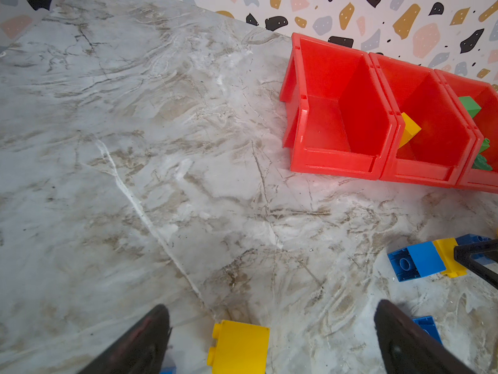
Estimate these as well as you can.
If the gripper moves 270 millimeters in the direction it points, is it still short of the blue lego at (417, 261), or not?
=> Nope
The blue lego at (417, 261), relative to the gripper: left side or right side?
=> Right
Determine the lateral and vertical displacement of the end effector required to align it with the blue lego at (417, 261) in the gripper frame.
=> 159 millimeters to the right and 70 millimeters down
